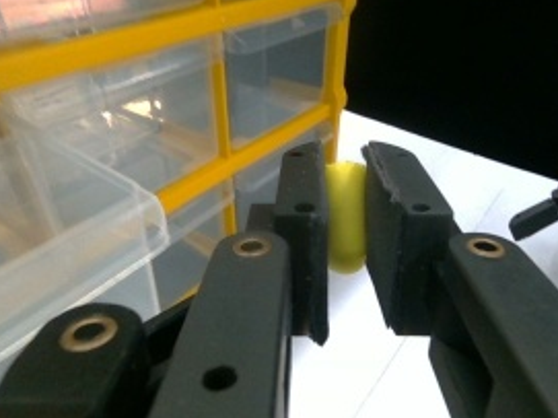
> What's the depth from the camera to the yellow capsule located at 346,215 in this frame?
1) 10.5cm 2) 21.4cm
1
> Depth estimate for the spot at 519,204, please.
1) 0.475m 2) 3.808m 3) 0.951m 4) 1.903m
1
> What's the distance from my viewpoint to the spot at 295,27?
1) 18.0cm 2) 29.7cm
2
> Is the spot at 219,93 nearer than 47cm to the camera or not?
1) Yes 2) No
1
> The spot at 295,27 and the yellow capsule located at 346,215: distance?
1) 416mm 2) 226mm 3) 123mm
2
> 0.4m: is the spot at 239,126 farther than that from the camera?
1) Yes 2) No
2
